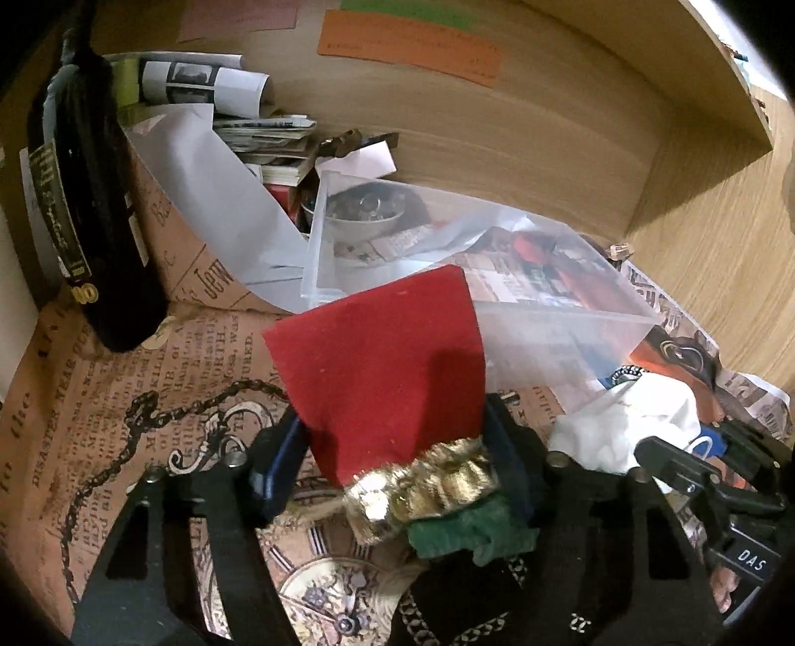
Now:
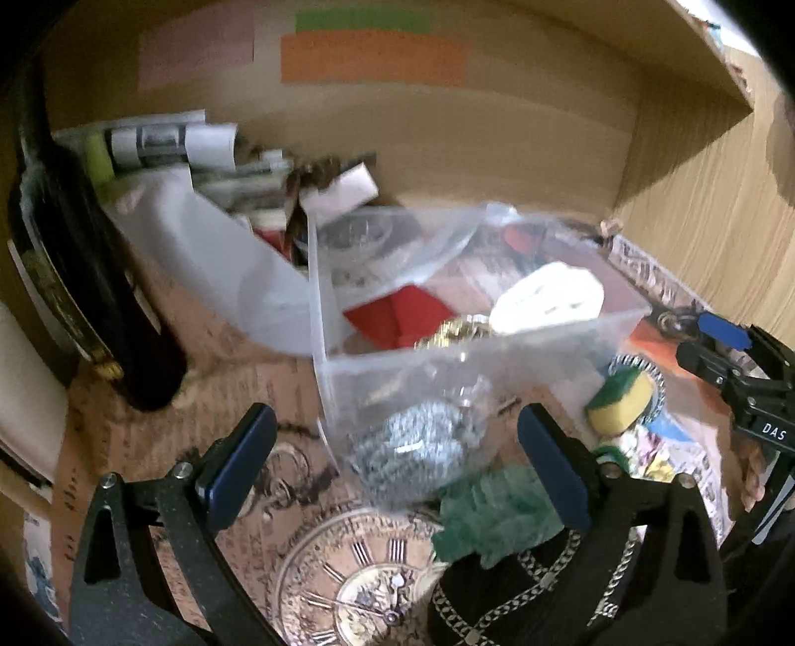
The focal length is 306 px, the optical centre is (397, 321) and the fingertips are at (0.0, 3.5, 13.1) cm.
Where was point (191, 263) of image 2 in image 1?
[193, 199]
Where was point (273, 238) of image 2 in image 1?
[281, 195]
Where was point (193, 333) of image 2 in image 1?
[179, 273]
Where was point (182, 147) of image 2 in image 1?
[211, 84]
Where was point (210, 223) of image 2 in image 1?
[222, 163]
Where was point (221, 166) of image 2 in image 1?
[244, 115]
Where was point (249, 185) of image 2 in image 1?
[269, 134]
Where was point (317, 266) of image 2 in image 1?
[322, 225]
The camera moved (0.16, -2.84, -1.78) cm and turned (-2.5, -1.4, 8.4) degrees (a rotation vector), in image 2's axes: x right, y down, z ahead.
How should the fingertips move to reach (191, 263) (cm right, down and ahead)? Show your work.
In image 1: (193, 199)
Lens distortion: too large to triangulate
Depth by eye ≈ 18.8 cm
Right of the camera ≈ -15.4 cm
Down from the camera ≈ -4.3 cm
From the fingertips = (right, down, depth) - fingertips = (-15.4, -4.3, 18.8) - (0.0, 3.5, 13.1) = (-15.4, -7.8, 5.7) cm
Would closing now pinch that exact spot? no
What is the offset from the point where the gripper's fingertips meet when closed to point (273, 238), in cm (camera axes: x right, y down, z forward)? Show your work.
In image 1: (281, 195)
Lens distortion: too large to triangulate
Depth by eye ≈ 24.7 cm
Right of the camera ≈ -11.0 cm
Down from the camera ≈ -7.3 cm
From the fingertips = (right, down, depth) - fingertips = (-11.0, -7.3, 24.7) - (0.0, 3.5, 13.1) = (-11.0, -10.8, 11.6) cm
Would closing now pinch that exact spot? no
